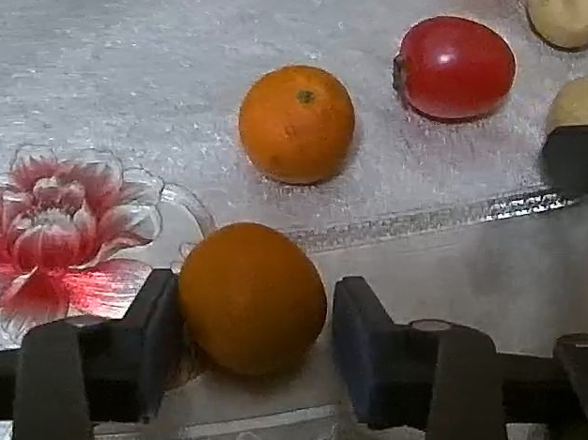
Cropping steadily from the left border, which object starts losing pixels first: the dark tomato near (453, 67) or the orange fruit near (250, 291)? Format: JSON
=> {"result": "the orange fruit"}
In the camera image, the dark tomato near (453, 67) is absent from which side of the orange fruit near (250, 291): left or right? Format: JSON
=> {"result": "left"}
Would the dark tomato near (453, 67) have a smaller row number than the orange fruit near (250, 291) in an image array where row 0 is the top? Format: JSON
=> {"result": "yes"}
